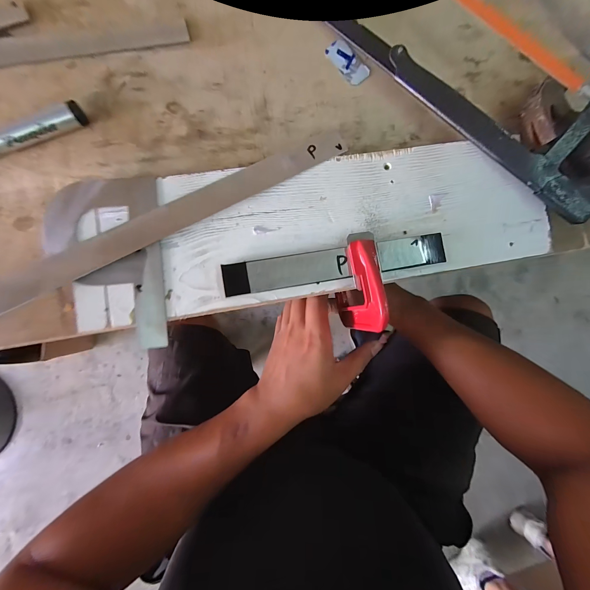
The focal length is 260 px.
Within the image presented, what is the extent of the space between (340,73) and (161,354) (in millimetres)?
463

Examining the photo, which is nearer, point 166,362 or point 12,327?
point 12,327

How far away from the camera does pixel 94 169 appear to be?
23.6 cm

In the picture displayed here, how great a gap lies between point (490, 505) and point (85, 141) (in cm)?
139.8

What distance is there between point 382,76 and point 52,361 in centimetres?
120.3

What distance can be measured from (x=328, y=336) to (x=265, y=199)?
146mm

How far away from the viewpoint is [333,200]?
0.23 m

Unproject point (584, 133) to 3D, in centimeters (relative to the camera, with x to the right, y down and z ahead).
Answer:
(26.3, -14.7, 23.4)

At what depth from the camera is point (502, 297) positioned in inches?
41.84

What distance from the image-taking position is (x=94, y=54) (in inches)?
9.44

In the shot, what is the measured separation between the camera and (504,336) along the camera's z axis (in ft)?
3.45

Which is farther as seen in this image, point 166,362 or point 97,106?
point 166,362

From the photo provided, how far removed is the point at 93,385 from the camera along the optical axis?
0.95 meters

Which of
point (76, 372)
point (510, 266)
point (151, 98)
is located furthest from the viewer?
point (510, 266)

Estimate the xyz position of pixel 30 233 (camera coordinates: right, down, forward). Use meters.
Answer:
(-0.233, -0.055, 0.226)

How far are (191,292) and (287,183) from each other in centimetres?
12.9

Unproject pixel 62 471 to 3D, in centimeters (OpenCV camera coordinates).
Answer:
(-81.6, 61.8, 90.3)

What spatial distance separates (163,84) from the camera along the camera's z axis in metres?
0.24

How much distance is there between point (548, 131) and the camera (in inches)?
9.04

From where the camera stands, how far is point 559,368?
0.96 meters

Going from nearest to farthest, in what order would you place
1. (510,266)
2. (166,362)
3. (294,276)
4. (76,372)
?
(294,276)
(166,362)
(76,372)
(510,266)

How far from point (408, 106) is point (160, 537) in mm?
488

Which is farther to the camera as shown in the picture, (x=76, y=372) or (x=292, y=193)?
(x=76, y=372)
